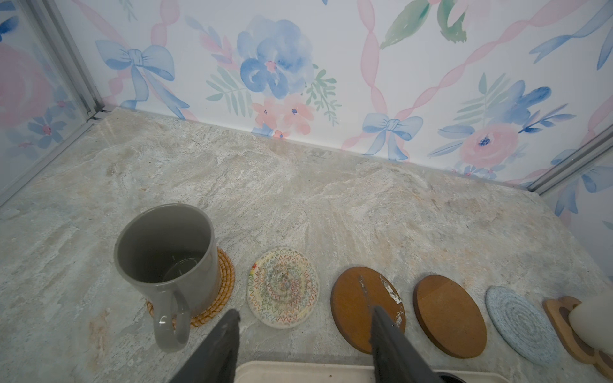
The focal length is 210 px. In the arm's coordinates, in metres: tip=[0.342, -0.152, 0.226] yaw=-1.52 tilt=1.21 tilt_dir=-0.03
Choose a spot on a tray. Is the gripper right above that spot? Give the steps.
Tray: pixel (298, 369)
Where the gripper would land: (263, 373)
Gap right in the picture ≈ 0.042 m
Gap up in the picture ≈ 0.004 m
Picture right, in the arm's axes = (cos(yaw), sin(yaw)) = (cos(-1.52), sin(-1.52)) = (0.051, -0.999)
Picture up, in the arm's axes = (-sin(yaw), cos(yaw)) = (0.999, 0.051)
Move = gap right * picture right + gap up * picture up = 0.042 * (0.051, -0.999) + 0.004 * (0.999, 0.051) = (0.006, -0.042) m
New position = tip + move = (0.342, -0.152) + (0.006, -0.042) = (0.348, -0.194) m
Length of the move = sqrt(0.006^2 + (-0.042)^2) = 0.042 m
Lined up (within 0.02 m)? 0.042 >= 0.02, so no
